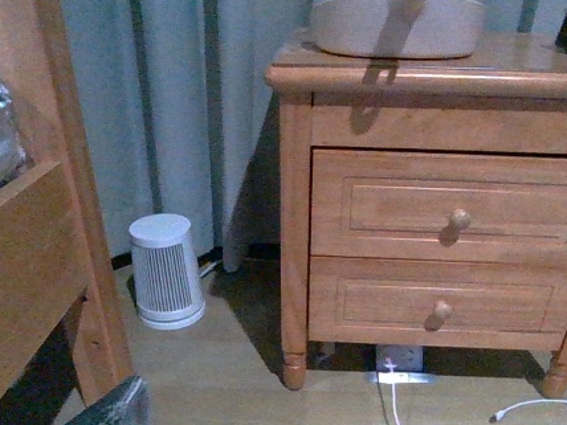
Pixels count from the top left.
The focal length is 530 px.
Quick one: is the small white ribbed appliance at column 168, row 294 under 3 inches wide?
nope
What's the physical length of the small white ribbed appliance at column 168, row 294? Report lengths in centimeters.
22.0 centimeters
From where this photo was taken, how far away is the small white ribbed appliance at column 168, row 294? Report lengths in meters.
0.989 meters
